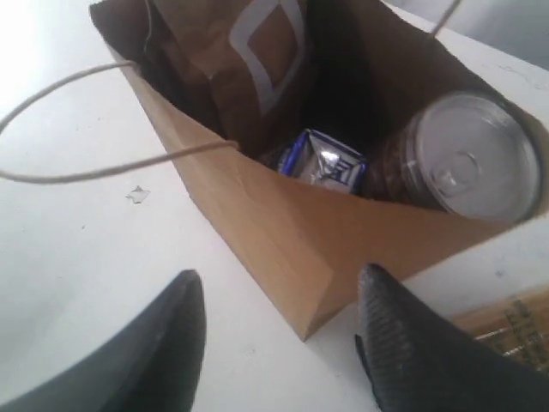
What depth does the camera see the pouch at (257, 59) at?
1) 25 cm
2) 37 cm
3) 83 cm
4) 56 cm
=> 1)
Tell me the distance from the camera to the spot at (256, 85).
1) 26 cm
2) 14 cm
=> 1)
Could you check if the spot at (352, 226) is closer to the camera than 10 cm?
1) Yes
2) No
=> 2)
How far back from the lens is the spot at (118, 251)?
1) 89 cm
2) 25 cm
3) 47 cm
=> 3)
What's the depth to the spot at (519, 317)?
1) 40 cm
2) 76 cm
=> 1)
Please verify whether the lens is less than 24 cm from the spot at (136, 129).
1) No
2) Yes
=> 1)
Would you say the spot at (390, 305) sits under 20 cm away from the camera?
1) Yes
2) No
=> 1)
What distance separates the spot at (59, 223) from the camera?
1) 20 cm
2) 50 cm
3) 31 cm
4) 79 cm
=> 2)
